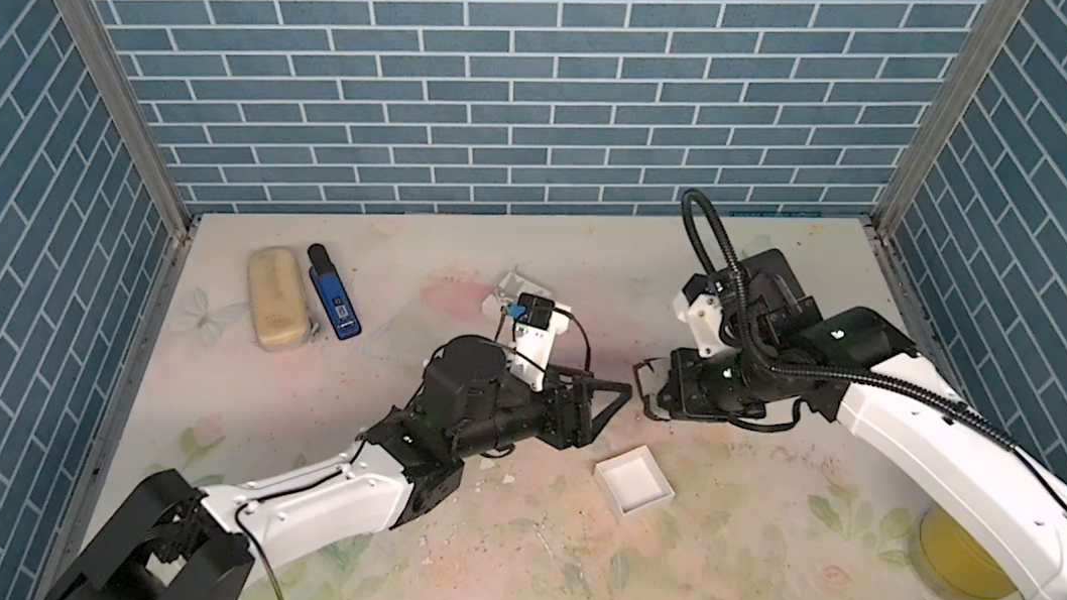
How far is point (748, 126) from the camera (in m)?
1.140
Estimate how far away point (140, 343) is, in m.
1.136
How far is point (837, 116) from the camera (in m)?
1.121
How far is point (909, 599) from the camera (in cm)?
86.3
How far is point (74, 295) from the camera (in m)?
0.975
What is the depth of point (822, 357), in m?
0.551
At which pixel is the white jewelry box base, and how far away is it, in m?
(634, 480), 0.946 m
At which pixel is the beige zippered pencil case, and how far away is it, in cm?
(279, 320), 105.1 cm
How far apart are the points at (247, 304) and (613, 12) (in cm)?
66.1
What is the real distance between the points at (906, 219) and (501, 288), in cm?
70.0
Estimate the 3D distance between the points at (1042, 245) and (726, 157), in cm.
43.7
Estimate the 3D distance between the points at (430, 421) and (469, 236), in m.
0.599
